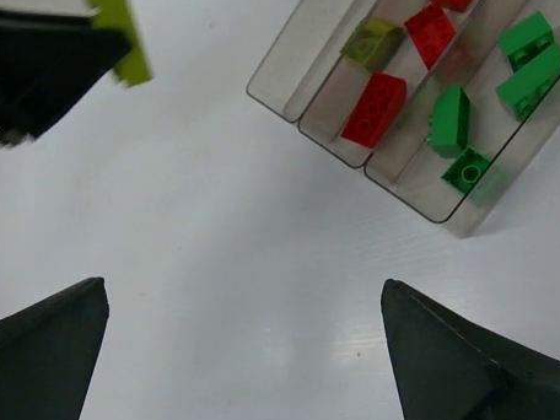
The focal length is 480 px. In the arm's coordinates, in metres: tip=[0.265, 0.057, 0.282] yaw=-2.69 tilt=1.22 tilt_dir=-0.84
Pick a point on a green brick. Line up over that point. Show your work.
Green brick: pixel (525, 90)
Where the gripper would land: (473, 329)
Error right in the image: about 0.060 m
Error up in the image: about 0.160 m
Image right, in the arm's axes = (cos(yaw), sin(yaw)) = (cos(-2.69), sin(-2.69)) = (-0.900, -0.436)
Image up, in the arm's axes = (-sin(yaw), cos(yaw)) = (0.436, -0.900)
Move = error right * image right + error up * image up = 0.060 * (-0.900, -0.436) + 0.160 * (0.436, -0.900) = (0.016, -0.170) m
New position = tip + move = (0.265, 0.057) + (0.016, -0.170) = (0.281, -0.113) m
Length of the move = sqrt(0.016^2 + (-0.170)^2) = 0.171 m
Lined up before the move (within 0.02 m)? 0.171 >= 0.02, so no
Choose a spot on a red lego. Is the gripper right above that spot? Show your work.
Red lego: pixel (382, 100)
Where the gripper would land: (473, 329)
Error right in the image: about -0.047 m
Error up in the image: about 0.190 m
Image right, in the arm's axes = (cos(yaw), sin(yaw)) = (cos(-2.69), sin(-2.69)) = (-0.900, -0.436)
Image up, in the arm's axes = (-sin(yaw), cos(yaw)) = (0.436, -0.900)
Move = error right * image right + error up * image up = -0.047 * (-0.900, -0.436) + 0.190 * (0.436, -0.900) = (0.125, -0.151) m
New position = tip + move = (0.265, 0.057) + (0.125, -0.151) = (0.390, -0.094) m
Length of the move = sqrt(0.125^2 + (-0.151)^2) = 0.196 m
Lined up (within 0.02 m)? 0.196 >= 0.02, so no
